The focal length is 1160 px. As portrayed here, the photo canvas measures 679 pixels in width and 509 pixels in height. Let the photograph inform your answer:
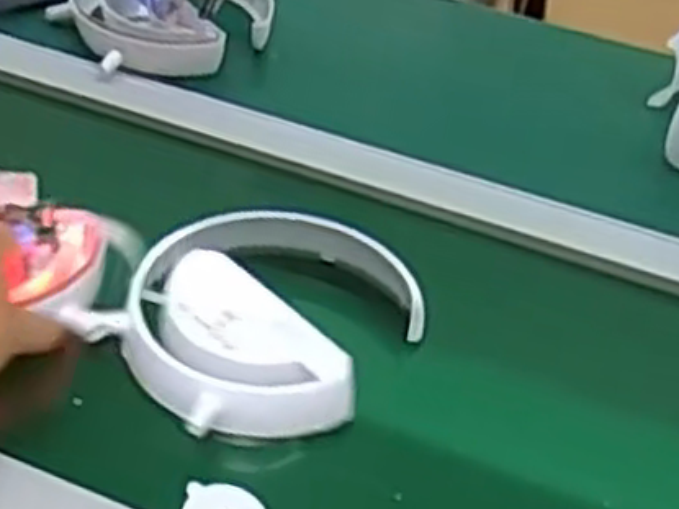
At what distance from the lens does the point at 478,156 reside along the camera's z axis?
106.5 centimetres

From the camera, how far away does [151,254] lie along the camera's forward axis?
643mm

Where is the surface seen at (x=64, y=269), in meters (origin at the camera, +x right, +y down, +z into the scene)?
(-0.147, 0.008, 0.614)

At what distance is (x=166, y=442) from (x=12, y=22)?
17.09 inches

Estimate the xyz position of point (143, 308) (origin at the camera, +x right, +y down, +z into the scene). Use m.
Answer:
(-0.106, 0.029, 0.622)

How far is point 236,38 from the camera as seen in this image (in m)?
0.86

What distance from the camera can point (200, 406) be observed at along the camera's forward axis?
1.873ft

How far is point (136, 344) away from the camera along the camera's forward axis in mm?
603

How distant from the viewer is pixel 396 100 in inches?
42.63

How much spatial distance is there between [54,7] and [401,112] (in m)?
0.35

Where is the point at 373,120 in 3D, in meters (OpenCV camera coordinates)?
(0.031, -0.124, 1.089)

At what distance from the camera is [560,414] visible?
652 millimetres

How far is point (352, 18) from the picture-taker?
1071 millimetres

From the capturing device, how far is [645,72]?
0.98 m

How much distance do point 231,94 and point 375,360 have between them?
0.29m
